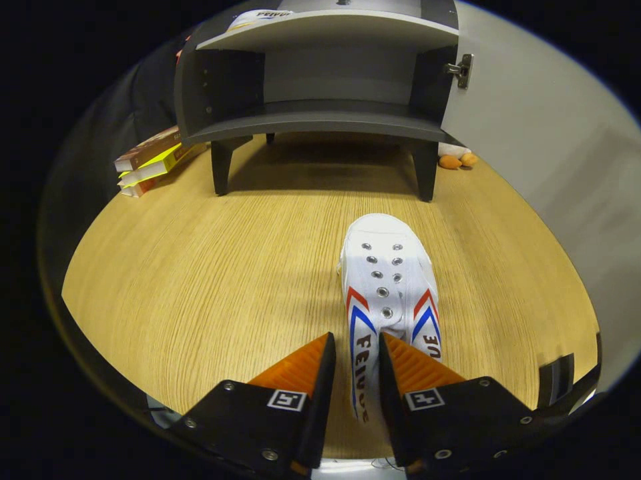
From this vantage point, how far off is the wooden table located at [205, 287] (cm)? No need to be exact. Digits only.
21
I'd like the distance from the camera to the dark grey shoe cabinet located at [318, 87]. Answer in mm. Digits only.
359
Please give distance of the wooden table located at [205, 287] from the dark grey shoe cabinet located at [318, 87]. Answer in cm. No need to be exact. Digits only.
47
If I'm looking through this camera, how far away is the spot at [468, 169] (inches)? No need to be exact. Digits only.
14
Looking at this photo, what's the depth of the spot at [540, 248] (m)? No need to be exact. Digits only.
0.20
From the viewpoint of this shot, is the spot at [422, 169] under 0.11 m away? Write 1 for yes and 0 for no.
0
